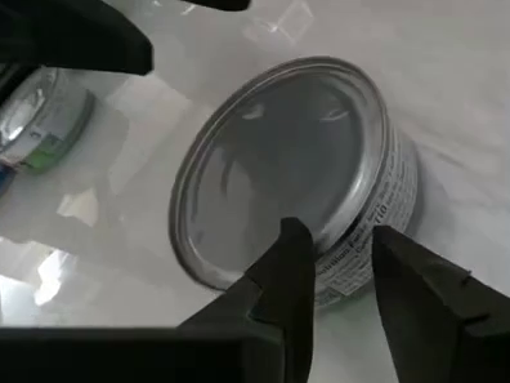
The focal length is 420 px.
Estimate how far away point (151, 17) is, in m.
0.350
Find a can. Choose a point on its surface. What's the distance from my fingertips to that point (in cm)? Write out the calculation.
Where the fingertips would meet: pixel (343, 238), depth ≈ 10.9 cm
Can: pixel (39, 121), depth ≈ 29.9 cm
Forward = object depth - fingertip depth = 29.9 - 10.9 = 19.0 cm
Right of the fingertips ≈ -20.1 cm
Down from the fingertips ≈ -5.1 cm
Distance = √(forward² + right² + down²) = √(19.0² + (-20.1)² + (-5.1)²) = 28.1 cm
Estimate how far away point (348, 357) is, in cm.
12.3
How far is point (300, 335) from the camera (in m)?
0.080
